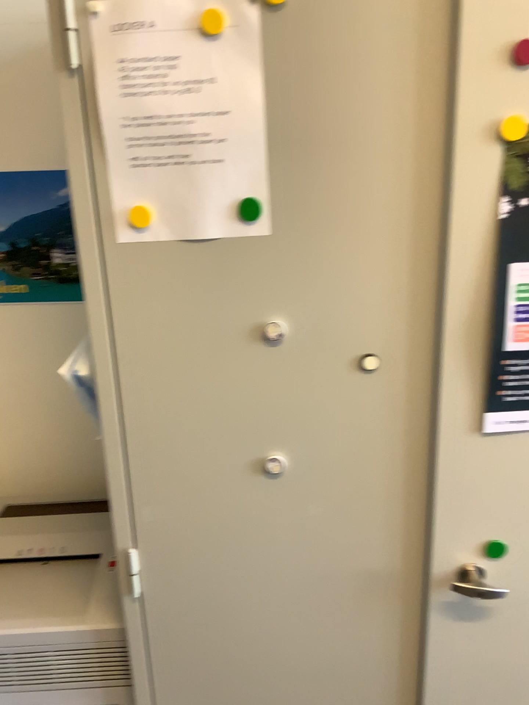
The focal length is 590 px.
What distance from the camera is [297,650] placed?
1003 millimetres

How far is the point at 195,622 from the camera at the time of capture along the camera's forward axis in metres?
1.00

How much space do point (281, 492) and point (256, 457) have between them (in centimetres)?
7

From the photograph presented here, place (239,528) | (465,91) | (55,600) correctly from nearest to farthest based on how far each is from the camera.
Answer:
1. (465,91)
2. (239,528)
3. (55,600)

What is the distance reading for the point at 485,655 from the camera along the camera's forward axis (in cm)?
97

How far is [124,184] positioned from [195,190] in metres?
0.10

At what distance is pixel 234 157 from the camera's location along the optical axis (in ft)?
2.52

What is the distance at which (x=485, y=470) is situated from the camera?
86cm

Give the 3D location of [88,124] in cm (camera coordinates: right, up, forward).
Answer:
(-23, 29, 77)

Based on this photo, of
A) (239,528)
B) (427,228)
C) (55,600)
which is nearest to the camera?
(427,228)

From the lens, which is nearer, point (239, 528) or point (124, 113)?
point (124, 113)

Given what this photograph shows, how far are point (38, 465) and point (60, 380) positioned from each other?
0.24m

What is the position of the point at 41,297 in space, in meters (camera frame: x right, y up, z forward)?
(-0.51, 0.11, 1.35)

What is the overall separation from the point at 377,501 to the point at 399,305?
32cm

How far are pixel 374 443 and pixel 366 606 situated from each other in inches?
11.8

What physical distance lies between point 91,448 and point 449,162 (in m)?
1.09

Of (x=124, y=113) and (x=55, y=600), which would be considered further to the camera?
(x=55, y=600)

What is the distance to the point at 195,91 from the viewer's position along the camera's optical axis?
752 millimetres

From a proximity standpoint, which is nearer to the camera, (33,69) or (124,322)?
(124,322)

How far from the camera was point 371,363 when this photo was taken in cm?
85

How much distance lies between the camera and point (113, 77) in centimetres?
74

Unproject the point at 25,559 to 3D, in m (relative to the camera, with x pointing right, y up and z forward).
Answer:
(-0.50, -0.45, 1.24)

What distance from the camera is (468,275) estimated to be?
2.57ft
